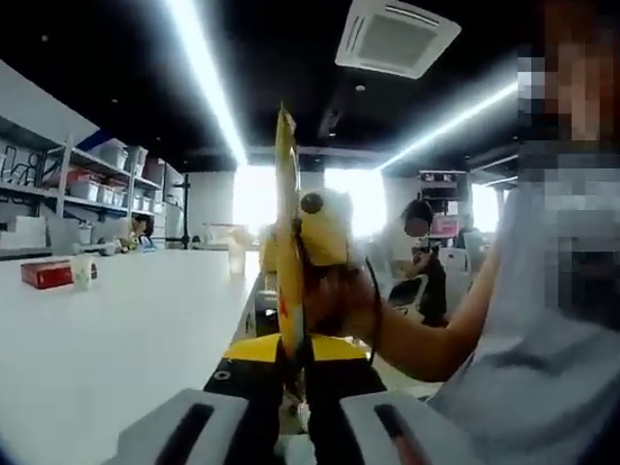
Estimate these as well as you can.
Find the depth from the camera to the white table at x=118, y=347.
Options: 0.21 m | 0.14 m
0.21 m
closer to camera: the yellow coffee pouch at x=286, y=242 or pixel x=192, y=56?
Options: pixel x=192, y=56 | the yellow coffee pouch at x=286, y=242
the yellow coffee pouch at x=286, y=242
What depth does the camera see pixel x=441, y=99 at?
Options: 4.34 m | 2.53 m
2.53 m
